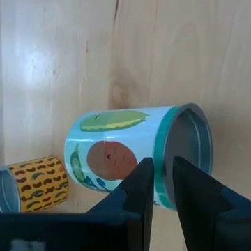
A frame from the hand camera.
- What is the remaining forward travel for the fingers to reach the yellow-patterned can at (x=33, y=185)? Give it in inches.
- The remaining forward travel before the fingers are even with the yellow-patterned can at (x=33, y=185) is 4.3 in.
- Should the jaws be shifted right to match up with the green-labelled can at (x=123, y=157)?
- No.
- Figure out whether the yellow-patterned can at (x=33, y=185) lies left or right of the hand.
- The yellow-patterned can at (x=33, y=185) is positioned to the gripper's left.
